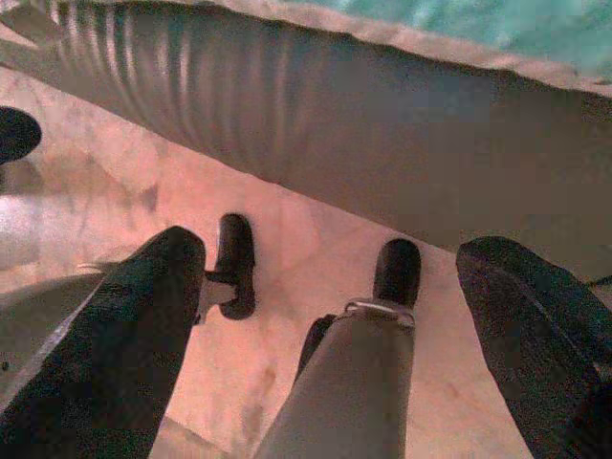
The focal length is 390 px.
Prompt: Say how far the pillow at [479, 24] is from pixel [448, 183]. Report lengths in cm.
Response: It comes to 8.2 cm.

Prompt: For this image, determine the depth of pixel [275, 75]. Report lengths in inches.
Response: Looks like 8.1 in.

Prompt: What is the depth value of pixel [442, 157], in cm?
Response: Maybe 19.0 cm.

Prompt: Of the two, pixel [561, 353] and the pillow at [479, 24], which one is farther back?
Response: I'd go with the pillow at [479, 24].

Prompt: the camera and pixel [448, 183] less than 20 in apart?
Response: Yes

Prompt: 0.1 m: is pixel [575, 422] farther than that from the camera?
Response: No

